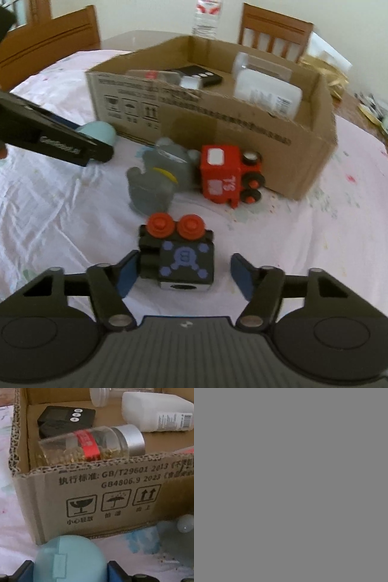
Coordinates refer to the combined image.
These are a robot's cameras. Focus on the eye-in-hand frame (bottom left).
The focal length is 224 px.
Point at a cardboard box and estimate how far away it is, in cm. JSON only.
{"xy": [148, 497], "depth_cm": 15.4}
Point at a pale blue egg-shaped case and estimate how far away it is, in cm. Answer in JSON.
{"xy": [70, 575], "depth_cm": 12.9}
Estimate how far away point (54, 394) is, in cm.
30.7
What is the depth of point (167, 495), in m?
0.16
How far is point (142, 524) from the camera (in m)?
0.18
